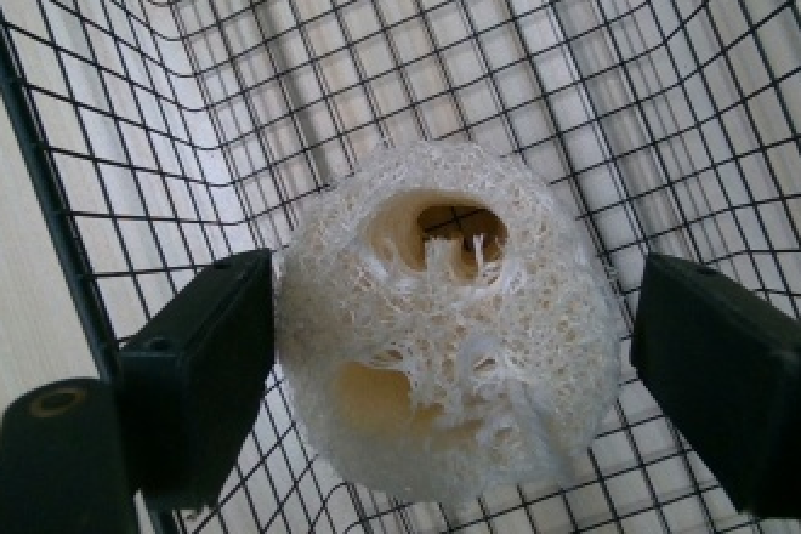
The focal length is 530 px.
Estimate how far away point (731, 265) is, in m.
0.159
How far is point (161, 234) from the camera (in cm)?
17.9
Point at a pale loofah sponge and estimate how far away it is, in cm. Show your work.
Location: (447, 336)
Edge pixels: (281, 351), (605, 292)
Size in the image = √((605 − 281)² + (351 − 292)²) = 329 px
Real size ≈ 5.2 cm
Distance from the camera = focal length × real size / size in the image = 530 × 5.2 / 329 = 8.4 cm
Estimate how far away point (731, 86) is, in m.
0.158
